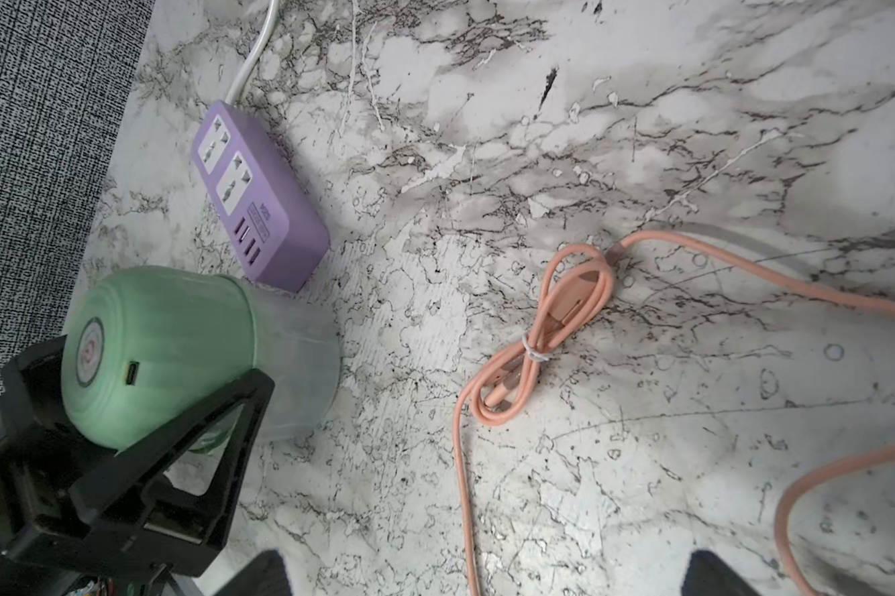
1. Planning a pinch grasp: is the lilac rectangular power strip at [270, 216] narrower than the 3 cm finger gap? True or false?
false
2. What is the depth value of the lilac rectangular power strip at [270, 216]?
The camera is 29 cm from the lilac rectangular power strip at [270, 216].
